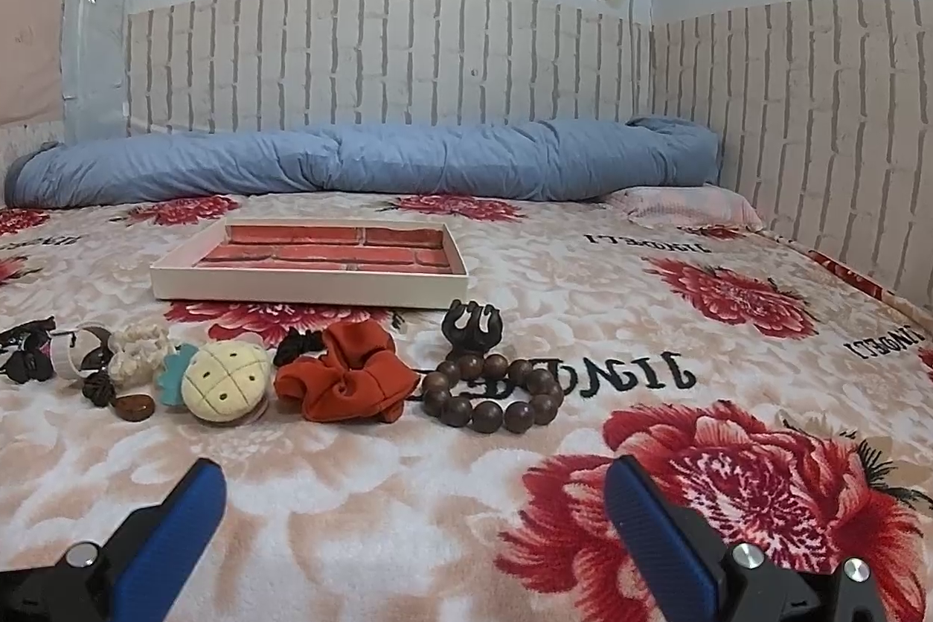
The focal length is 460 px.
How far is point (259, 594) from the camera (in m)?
0.152
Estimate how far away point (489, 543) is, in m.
0.186
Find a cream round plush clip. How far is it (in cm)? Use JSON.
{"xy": [227, 377], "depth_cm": 25.7}
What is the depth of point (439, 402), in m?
0.289
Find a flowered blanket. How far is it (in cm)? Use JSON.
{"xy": [417, 609], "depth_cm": 15.4}
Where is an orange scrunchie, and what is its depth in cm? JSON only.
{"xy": [359, 381], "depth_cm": 25.5}
